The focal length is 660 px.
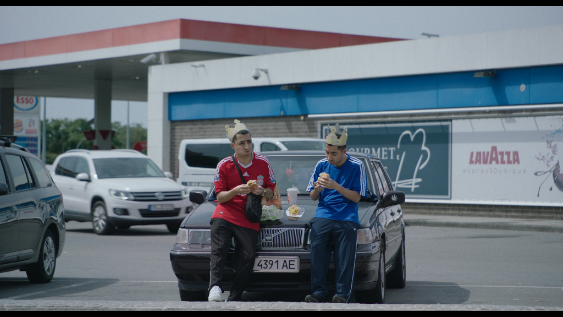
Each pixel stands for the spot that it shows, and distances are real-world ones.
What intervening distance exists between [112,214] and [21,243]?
6.52m

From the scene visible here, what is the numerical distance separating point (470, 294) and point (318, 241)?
2.51 m

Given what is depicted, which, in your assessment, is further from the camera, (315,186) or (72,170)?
(72,170)

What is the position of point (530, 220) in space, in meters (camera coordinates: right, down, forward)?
(6.42, 1.61, 17.08)

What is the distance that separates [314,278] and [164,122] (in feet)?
69.6

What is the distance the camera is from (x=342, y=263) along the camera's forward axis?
5539 millimetres

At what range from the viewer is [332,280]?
5684 mm

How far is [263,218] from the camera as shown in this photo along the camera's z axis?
5930 mm

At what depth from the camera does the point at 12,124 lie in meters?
40.4

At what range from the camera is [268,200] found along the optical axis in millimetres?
5957

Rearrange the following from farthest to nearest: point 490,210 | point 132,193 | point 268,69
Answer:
point 268,69
point 490,210
point 132,193

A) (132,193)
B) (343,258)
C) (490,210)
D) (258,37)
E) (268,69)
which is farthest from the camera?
(258,37)

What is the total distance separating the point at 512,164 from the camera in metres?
18.0

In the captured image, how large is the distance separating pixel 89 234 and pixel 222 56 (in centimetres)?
1450

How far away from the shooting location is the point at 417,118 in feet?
65.0

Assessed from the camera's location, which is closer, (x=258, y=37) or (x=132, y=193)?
(x=132, y=193)

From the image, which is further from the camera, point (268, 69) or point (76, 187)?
point (268, 69)

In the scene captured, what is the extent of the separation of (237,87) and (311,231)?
1867cm

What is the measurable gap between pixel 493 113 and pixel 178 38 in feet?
40.9

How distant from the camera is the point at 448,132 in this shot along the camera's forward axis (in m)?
19.2

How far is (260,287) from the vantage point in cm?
570

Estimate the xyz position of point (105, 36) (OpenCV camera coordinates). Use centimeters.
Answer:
(-729, -508, 2753)

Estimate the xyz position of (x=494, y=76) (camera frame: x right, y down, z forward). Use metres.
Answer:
(5.87, -2.25, 18.27)
